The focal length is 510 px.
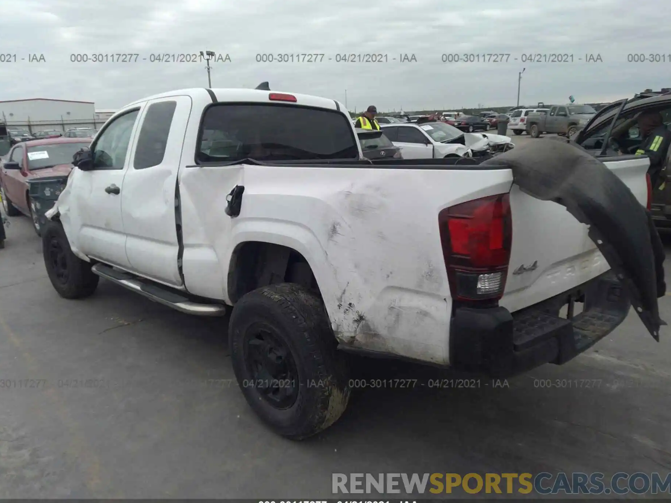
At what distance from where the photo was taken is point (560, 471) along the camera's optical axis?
267 cm

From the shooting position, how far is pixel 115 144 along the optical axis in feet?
14.9

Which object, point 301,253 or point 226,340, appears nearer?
point 301,253

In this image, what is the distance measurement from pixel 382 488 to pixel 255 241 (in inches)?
60.2

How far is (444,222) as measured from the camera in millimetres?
2147

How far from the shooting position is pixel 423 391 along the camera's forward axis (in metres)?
3.57

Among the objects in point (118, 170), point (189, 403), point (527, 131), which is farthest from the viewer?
point (527, 131)

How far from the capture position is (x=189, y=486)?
264 centimetres

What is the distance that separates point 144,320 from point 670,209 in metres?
6.30

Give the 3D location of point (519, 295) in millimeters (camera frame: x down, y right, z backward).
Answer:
(207, 867, -2401)

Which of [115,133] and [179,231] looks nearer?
[179,231]

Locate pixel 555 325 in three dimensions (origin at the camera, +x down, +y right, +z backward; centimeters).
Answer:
(35, 105, -243)

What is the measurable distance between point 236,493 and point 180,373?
4.93 ft

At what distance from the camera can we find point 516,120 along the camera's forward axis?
3216 centimetres

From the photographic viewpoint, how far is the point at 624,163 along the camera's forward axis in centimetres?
290

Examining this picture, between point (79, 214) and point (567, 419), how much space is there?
14.8 feet

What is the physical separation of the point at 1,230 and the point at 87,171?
458 cm

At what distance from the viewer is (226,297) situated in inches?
132

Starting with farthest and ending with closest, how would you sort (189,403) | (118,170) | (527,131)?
(527,131)
(118,170)
(189,403)

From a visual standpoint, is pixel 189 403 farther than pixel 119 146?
No

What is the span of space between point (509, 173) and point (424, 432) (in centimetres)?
170

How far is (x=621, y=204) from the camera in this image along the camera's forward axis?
214cm

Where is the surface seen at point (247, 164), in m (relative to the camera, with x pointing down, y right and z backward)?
(-0.53, -0.53, -3.11)
